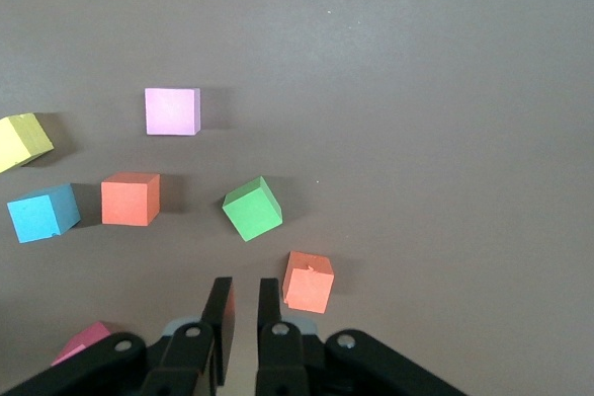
Horizontally in the frame, is the hand to the right or left of the orange block at (309, 271)?
left
Looking at this image, if the gripper moves 46 centimeters forward, will the fingertips stop short of the green cube at (251, 206)? Reply YES or NO.
NO
What 3D move in camera directions (left/right, up/down, forward/back) takes the green cube at (251, 206) to the position of the orange block at (309, 271)? I need it in cm. Round it.
right 8 centimeters, down 10 centimeters and forward 2 centimeters
